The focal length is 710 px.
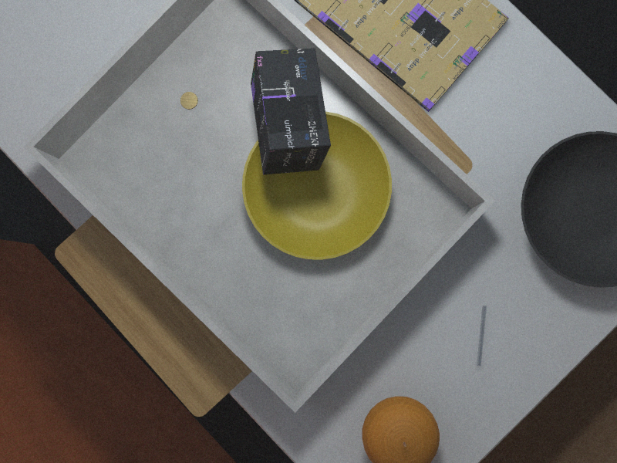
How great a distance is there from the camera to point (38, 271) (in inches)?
64.82

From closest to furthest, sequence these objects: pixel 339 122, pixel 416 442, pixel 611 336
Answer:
pixel 416 442
pixel 339 122
pixel 611 336

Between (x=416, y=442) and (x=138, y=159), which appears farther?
(x=138, y=159)

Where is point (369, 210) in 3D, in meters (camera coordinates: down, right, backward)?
(-0.024, 0.069, -0.799)

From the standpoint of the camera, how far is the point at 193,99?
829mm

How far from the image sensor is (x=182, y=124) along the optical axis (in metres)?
0.829

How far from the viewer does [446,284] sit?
808 millimetres

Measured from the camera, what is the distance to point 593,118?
32.21 inches

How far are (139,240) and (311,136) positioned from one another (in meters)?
0.240

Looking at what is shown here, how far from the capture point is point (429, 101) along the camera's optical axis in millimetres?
814

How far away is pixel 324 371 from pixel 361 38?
0.378 meters

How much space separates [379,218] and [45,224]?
4.086 ft

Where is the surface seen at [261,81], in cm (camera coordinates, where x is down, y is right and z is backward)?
(-15.1, -4.8, -71.7)

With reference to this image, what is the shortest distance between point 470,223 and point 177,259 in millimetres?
330

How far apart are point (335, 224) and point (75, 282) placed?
3.771ft

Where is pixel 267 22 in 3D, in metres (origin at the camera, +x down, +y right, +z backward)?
(-0.244, -0.048, -0.835)

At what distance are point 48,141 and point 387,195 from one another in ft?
1.228

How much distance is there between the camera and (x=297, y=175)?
2.678 ft

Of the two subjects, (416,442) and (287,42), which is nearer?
(416,442)

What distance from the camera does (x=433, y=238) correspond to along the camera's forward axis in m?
0.810

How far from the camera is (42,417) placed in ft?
3.606

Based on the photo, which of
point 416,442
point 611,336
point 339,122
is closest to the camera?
point 416,442
